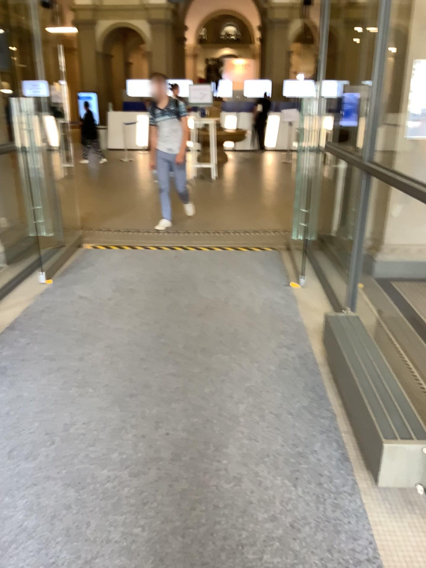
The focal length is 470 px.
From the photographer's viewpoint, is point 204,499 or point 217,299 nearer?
point 204,499

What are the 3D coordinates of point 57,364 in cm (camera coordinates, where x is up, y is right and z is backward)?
(-50, -96, -291)

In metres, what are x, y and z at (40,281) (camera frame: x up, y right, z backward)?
(0.00, -1.54, -4.20)

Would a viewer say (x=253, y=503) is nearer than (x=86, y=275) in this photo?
Yes

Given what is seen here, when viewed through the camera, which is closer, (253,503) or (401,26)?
(253,503)

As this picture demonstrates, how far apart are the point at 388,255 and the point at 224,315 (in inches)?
70.7

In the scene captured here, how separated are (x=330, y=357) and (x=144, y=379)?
1.06m

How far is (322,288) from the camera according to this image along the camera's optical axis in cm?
405

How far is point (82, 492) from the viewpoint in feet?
6.41

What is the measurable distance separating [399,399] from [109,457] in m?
1.31

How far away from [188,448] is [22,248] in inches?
127

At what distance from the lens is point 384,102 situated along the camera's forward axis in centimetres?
399

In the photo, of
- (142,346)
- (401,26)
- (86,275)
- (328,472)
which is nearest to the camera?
(328,472)

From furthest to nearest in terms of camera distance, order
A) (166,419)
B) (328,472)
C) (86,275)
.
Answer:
(86,275), (166,419), (328,472)

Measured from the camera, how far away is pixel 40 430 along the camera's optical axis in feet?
7.63

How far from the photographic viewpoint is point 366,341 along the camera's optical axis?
2549 mm

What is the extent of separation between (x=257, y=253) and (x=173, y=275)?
105 centimetres

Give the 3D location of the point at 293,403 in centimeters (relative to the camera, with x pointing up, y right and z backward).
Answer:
(-65, 42, -252)

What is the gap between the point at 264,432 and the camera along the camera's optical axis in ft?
7.56

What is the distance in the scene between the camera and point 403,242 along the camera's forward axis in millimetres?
4309

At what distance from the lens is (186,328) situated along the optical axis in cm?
337

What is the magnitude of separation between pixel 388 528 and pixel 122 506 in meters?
1.03

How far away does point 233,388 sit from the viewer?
2666 mm
